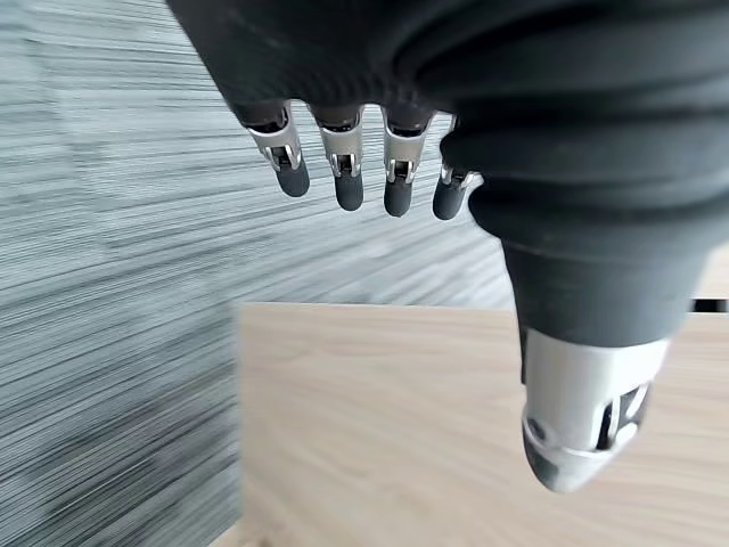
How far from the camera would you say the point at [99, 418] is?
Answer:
52.9 centimetres.
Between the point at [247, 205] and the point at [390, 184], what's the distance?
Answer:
57.8 centimetres.
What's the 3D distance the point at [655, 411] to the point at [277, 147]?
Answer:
26.8 centimetres.
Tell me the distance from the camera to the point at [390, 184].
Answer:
17.5 centimetres.
